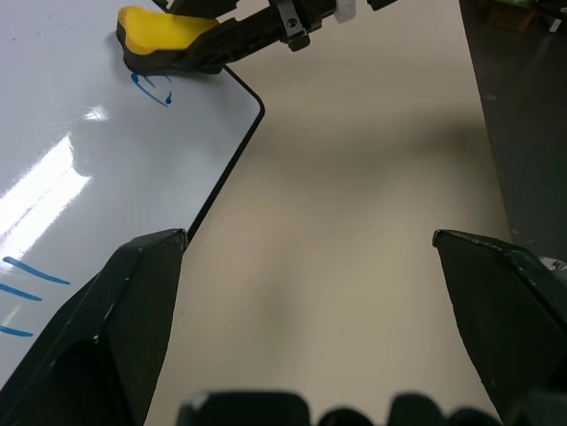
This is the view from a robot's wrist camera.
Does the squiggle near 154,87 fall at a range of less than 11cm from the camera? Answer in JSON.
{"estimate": false}
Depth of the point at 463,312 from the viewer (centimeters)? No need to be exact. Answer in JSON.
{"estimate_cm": 9}
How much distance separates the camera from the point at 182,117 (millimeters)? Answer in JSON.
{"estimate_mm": 240}
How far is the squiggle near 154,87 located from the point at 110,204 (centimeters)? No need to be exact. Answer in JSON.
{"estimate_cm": 9}
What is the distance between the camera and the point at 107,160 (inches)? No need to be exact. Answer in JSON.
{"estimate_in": 8}
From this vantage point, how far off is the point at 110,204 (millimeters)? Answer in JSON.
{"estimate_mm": 191}
